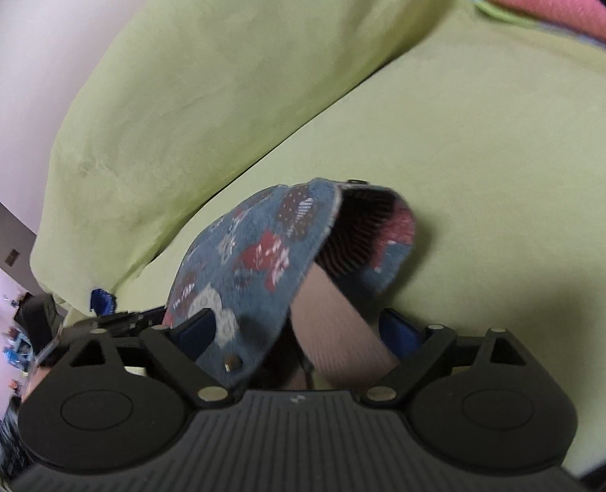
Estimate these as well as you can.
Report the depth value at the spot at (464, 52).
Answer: Maybe 32.4 centimeters.
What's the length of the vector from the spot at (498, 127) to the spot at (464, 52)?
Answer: I'd say 24.0 centimeters.
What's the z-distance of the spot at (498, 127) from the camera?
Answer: Roughly 20.6 centimeters.
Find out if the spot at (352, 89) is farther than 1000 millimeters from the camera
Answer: No
